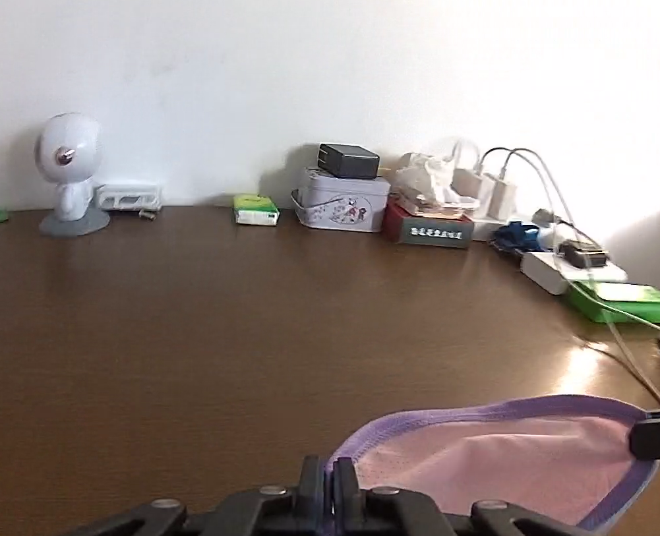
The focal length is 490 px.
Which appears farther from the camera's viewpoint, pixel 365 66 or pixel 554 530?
pixel 365 66

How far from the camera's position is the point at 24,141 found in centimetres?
52.5

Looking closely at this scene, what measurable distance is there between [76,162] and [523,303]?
0.495 meters

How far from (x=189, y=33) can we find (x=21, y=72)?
21.5 centimetres

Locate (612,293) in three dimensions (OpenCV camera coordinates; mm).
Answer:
(327, 19, 506)

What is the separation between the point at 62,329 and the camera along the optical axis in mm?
337

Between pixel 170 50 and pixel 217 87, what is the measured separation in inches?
3.02

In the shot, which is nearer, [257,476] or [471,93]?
[257,476]

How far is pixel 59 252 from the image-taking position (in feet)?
1.473

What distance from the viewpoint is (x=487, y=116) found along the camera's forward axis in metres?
0.655

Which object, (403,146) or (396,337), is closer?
(396,337)

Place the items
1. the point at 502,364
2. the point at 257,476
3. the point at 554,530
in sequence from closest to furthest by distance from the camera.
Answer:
the point at 554,530, the point at 257,476, the point at 502,364

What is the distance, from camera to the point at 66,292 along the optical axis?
384 millimetres

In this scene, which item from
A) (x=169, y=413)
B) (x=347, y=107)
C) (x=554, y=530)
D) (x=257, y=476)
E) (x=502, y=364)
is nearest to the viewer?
(x=554, y=530)

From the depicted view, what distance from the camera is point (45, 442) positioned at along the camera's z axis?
0.237 metres

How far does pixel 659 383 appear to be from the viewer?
0.397 meters

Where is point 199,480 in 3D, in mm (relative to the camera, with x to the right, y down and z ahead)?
(-70, 110, 237)

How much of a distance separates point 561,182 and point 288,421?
0.633 m

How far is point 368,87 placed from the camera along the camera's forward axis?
609 mm

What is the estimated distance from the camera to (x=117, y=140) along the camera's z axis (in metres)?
0.562

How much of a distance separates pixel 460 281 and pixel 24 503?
1.492 ft

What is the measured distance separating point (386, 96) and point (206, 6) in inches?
10.05

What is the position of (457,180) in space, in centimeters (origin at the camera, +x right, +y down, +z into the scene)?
(17.3, -12.3, 65.6)
